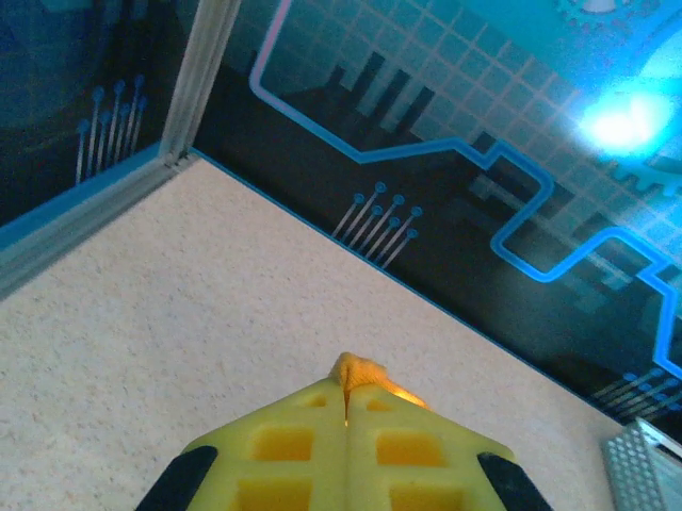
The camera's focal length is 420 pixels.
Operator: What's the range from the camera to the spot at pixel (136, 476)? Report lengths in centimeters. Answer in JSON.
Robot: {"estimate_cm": 36.6}
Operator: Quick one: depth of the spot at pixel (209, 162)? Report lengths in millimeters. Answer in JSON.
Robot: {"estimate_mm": 717}
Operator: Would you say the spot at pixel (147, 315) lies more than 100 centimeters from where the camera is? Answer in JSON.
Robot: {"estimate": false}
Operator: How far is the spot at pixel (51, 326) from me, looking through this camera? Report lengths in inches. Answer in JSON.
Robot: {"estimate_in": 16.3}
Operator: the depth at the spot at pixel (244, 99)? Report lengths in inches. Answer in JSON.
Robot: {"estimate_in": 26.2}
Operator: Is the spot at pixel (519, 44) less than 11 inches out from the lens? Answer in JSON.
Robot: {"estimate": false}
